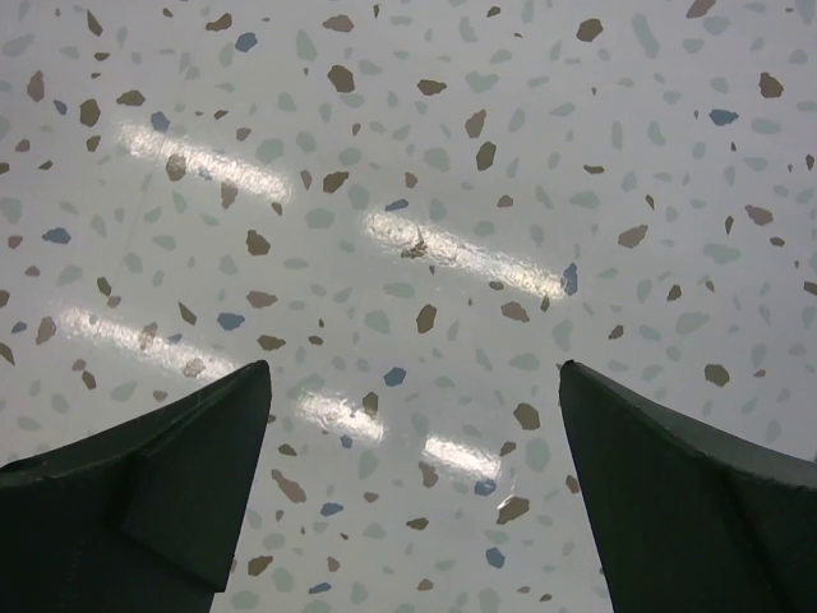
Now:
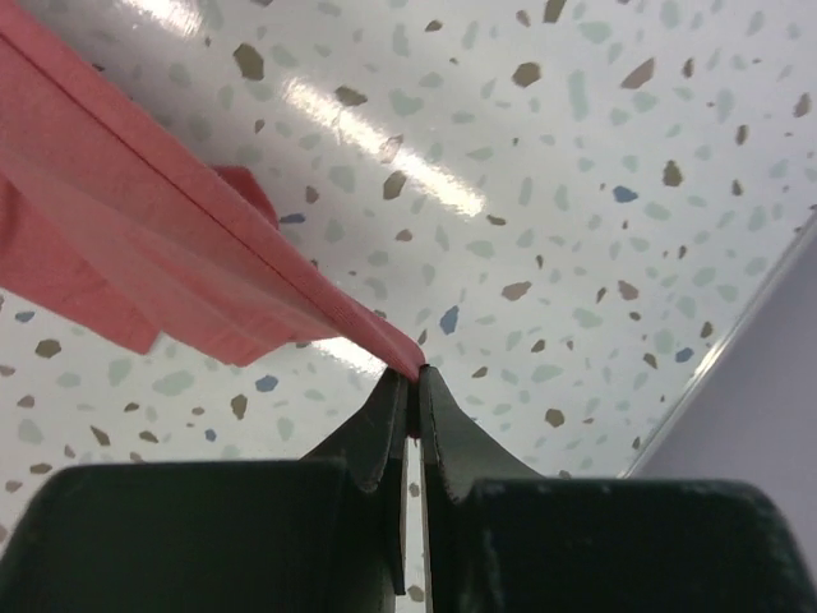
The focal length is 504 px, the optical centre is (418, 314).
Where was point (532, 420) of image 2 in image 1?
[690, 381]
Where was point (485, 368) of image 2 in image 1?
[620, 326]
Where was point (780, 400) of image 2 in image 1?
out of view
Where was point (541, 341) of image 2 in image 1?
[675, 287]
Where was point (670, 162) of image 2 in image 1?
[764, 74]
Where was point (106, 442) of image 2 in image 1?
hidden
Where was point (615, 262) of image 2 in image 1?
[735, 187]
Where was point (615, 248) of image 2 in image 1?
[730, 173]
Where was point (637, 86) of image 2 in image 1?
[704, 12]
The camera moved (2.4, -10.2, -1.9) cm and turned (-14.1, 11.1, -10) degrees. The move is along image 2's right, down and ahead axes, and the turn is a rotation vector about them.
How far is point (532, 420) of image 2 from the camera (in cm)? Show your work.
In image 1: (690, 381)
Lens distortion: small
With the camera's turn undone = (690, 381) rotated by (14.1, -11.1, 10) degrees = (569, 290)
Parallax in y = 290 - 420 = -130 px
Pixels from centre = 290 - 314 = -24 px
Depth = (focal length × move down - pixels from centre × move ahead) / parallax = (504 × (-10.2) - (-24) × (-1.9)) / (-130) = (-5140.8 - 45.6) / (-130) = -5186.4 / (-130) = 39.9 cm
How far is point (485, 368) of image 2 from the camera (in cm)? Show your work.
In image 1: (620, 326)
Lens distortion: small
With the camera's turn undone = (620, 326) rotated by (14.1, -11.1, 10) degrees = (522, 229)
Parallax in y = 229 - 368 = -139 px
Pixels from centre = 229 - 314 = -85 px
Depth = (focal length × move down - pixels from centre × move ahead) / parallax = (504 × (-10.2) - (-85) × (-1.9)) / (-139) = (-5140.8 - 161.5) / (-139) = -5302.3 / (-139) = 38.1 cm
